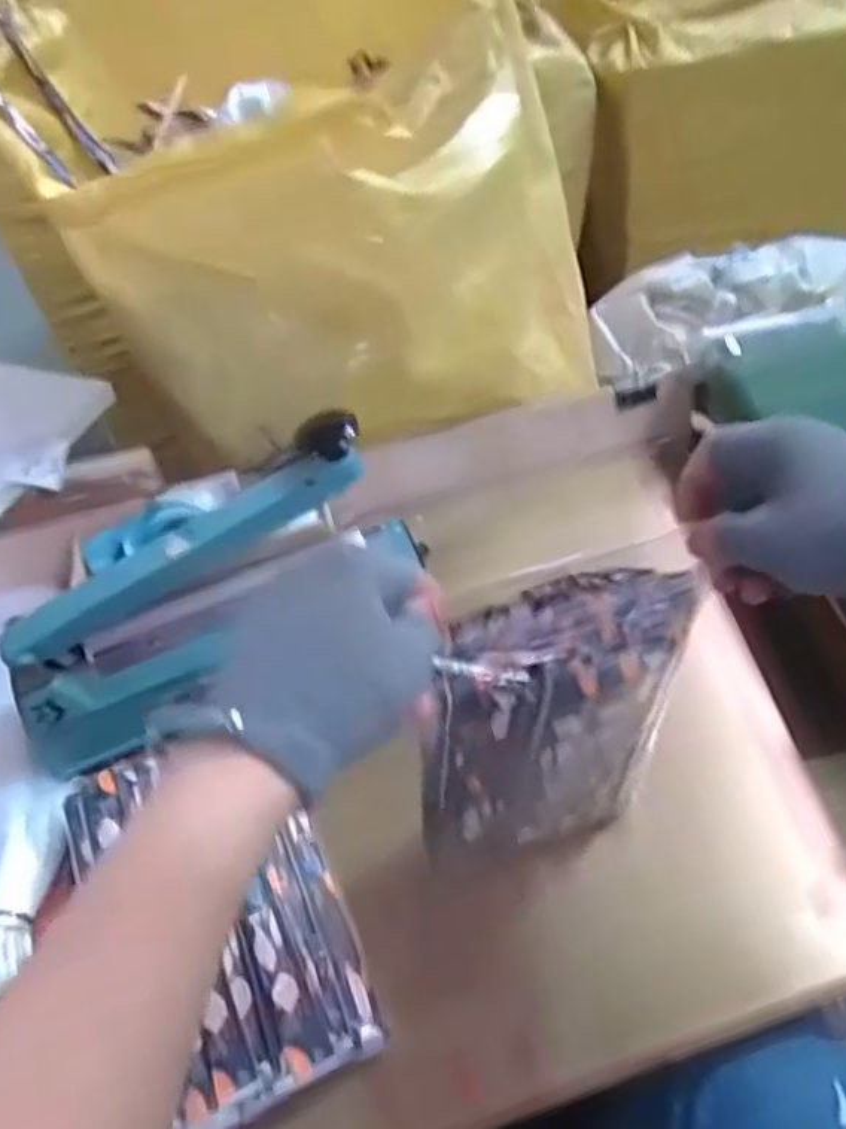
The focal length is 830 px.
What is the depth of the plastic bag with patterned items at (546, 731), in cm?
47.4
